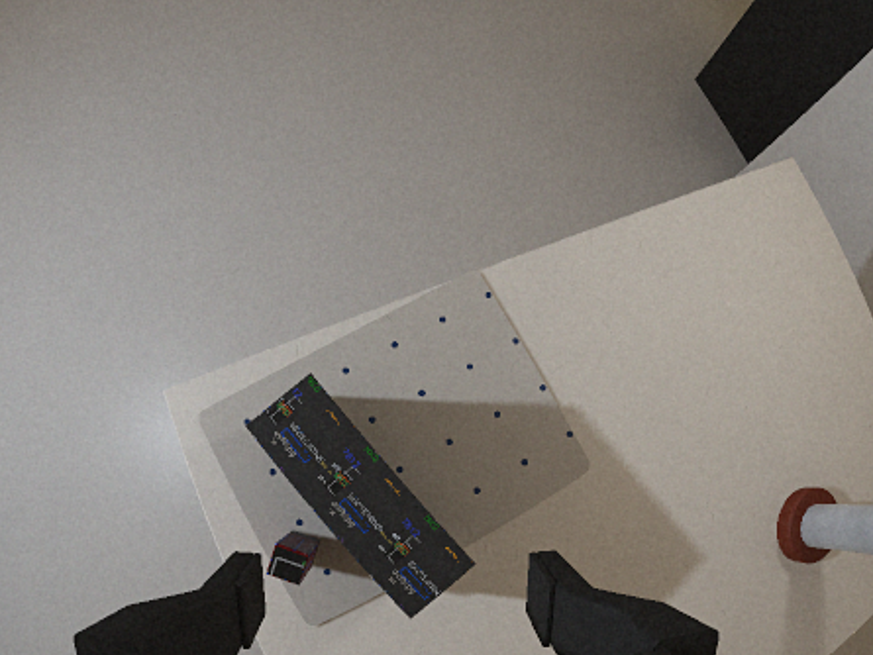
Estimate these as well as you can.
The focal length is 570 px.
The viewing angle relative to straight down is 15°.
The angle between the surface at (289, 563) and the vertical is 90°.
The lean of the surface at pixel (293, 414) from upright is 90°.
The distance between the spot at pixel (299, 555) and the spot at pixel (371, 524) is 8.0 centimeters.
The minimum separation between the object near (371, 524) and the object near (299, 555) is 3.2 centimeters.
